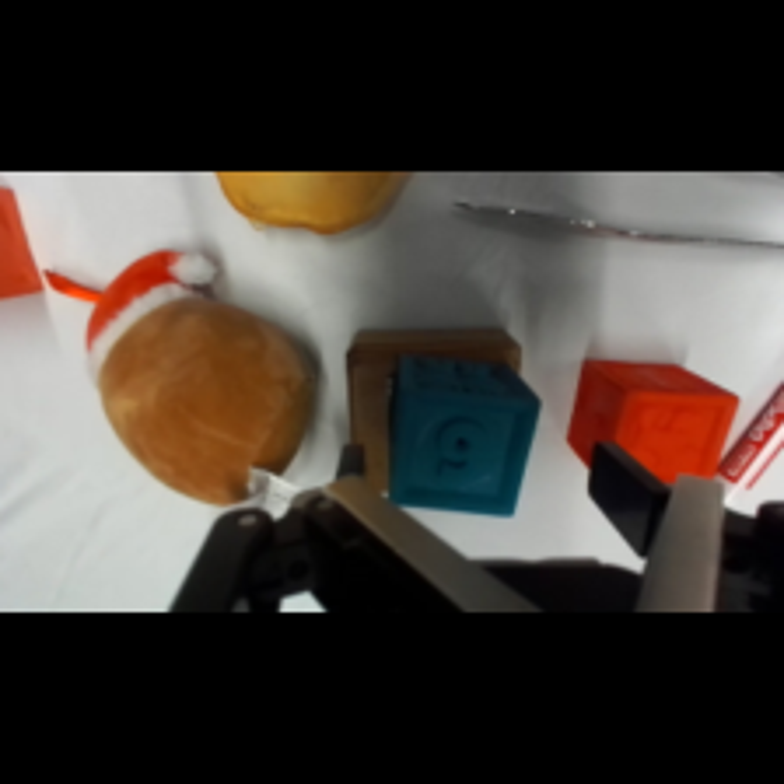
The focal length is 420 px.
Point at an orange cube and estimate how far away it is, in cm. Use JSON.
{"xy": [670, 421], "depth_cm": 21.2}
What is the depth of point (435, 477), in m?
0.187
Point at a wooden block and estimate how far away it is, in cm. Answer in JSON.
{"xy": [372, 355], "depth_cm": 21.5}
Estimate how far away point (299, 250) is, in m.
0.234
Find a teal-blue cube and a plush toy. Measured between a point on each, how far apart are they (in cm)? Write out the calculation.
Teal-blue cube: at (460, 432), depth: about 17.6 cm
Plush toy: at (323, 201), depth: about 19.8 cm
Difference in the image plane: about 12.3 cm
Depth difference = 19.8 - 17.6 = 2.2 cm
Distance = sqrt(difference in the image plane^2 + depth difference^2) = sqrt(12.3^2 + 2.2^2) = 12.5 cm
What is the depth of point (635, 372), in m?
0.234
